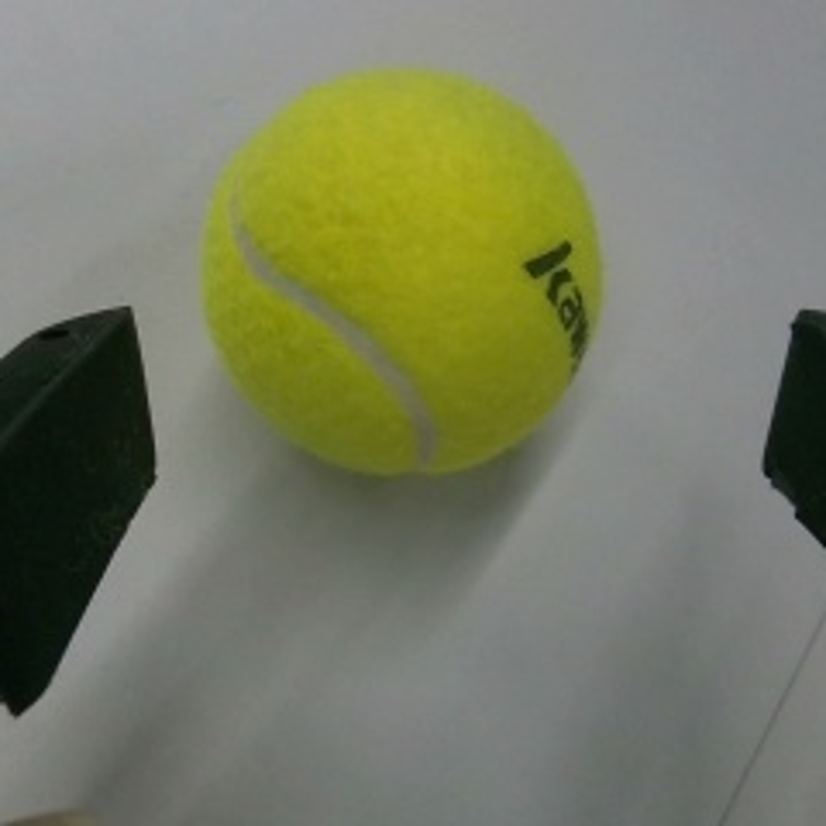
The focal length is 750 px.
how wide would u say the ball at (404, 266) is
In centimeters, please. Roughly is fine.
~6 cm
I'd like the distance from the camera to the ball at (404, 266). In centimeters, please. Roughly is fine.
~10 cm
